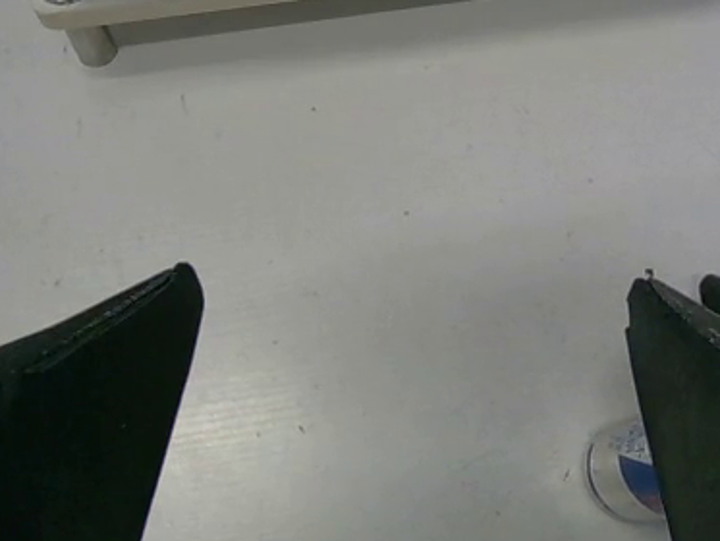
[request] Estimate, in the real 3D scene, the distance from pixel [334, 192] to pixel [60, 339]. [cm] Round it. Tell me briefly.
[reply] They're about 37 centimeters apart.
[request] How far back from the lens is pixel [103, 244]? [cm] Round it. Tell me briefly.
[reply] Somewhere near 46 centimeters.
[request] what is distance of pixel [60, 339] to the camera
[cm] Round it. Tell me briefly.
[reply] 11 centimeters.
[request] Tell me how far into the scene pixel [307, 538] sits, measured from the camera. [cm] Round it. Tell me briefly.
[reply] 41 centimeters or so.
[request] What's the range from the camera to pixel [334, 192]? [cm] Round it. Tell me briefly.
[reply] I'd say 47 centimeters.
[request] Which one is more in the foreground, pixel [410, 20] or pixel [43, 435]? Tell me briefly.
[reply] I'd say pixel [43, 435].
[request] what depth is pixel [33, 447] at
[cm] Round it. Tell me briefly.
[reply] About 10 centimeters.
